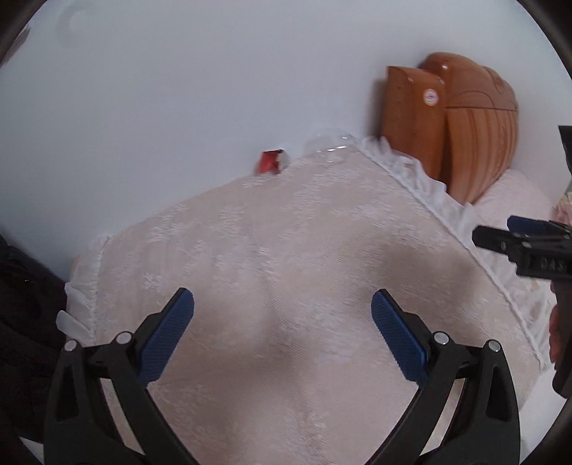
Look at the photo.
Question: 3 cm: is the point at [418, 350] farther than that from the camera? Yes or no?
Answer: yes

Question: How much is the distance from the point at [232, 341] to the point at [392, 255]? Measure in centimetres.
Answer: 22.0 cm

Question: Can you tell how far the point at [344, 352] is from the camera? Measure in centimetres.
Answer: 19.3 cm

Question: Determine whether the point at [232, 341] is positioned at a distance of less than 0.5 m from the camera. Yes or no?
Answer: yes

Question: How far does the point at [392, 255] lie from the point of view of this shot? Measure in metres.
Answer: 0.259 m

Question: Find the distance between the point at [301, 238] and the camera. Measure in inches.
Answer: 11.6 in

